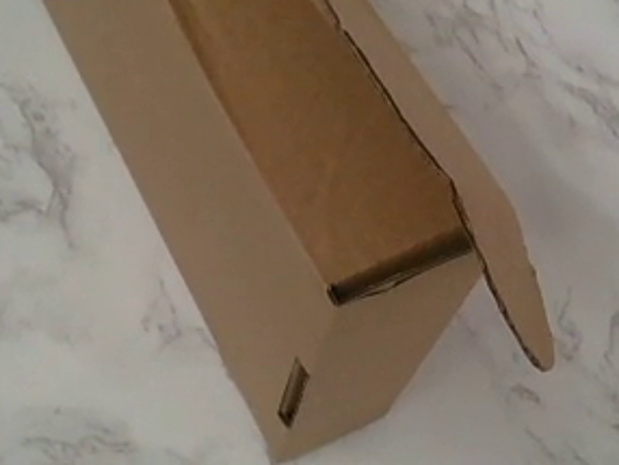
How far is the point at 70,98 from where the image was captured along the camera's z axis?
41.0 centimetres

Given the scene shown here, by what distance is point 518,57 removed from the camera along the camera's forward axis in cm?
44.6

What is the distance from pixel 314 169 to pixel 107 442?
7.04 inches

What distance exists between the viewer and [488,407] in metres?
0.359

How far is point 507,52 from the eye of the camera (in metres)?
0.446

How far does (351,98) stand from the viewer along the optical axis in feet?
0.720

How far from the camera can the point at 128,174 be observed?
0.394m

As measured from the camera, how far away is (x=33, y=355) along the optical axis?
352 millimetres

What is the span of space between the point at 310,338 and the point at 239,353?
0.101 meters

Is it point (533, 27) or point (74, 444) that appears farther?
point (533, 27)

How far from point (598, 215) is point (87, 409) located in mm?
248

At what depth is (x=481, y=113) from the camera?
0.427 meters

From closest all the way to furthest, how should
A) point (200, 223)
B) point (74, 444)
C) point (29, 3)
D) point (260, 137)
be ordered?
point (260, 137) < point (200, 223) < point (74, 444) < point (29, 3)

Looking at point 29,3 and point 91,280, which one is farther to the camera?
point 29,3

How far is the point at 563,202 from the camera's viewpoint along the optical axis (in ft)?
1.336

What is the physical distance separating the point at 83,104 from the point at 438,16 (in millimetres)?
192

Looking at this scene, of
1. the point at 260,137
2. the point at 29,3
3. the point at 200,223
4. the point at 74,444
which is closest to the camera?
the point at 260,137

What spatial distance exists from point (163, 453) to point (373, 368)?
0.114 metres

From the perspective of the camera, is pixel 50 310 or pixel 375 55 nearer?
pixel 375 55

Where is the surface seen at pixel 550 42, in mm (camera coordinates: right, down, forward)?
(130, -103, 453)

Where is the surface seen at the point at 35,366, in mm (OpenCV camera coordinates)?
(-111, 54, 350)

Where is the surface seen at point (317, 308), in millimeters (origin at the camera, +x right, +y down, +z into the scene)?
(2, 19, 213)

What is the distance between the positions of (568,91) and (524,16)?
0.172ft
